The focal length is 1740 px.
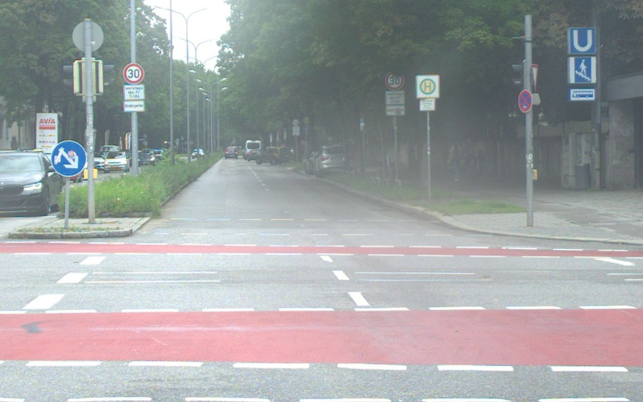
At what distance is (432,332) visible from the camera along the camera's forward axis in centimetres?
1424

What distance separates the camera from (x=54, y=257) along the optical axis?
23383mm

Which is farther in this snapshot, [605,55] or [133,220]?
[605,55]

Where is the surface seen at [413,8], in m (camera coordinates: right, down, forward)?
(2.74, -5.67, 51.84)

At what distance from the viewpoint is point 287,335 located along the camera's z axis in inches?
549

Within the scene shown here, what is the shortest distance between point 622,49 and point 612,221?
15772 mm

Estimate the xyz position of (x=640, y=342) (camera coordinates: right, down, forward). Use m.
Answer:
(2.45, 1.08, 13.56)

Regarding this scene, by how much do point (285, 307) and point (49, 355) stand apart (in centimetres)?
409

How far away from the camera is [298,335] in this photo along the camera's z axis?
13.8 meters

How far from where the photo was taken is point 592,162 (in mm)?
50795

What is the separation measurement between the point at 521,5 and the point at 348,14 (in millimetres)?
6754

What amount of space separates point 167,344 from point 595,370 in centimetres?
330

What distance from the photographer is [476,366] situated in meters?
12.2

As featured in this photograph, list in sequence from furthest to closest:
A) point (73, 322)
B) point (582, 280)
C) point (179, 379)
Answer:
point (582, 280) > point (73, 322) > point (179, 379)

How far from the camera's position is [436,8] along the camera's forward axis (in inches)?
2003

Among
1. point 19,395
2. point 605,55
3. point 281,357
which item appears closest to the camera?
point 19,395

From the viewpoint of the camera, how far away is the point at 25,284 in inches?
751

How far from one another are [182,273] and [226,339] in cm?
693

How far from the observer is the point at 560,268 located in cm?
2178

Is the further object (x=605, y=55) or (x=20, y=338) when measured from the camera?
(x=605, y=55)

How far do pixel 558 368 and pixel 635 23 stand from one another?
45.6 meters

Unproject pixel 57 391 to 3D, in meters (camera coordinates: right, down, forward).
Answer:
(-1.64, 1.18, 10.83)

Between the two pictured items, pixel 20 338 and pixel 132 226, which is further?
pixel 132 226
